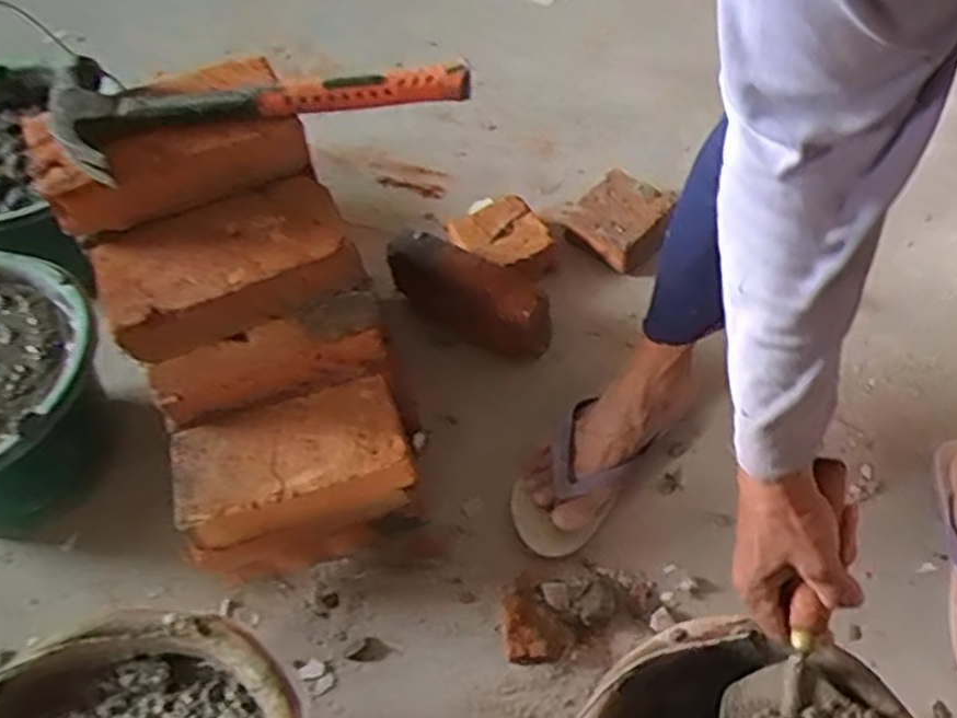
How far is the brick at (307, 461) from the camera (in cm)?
71.6
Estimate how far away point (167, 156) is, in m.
0.588
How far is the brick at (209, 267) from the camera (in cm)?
63.8
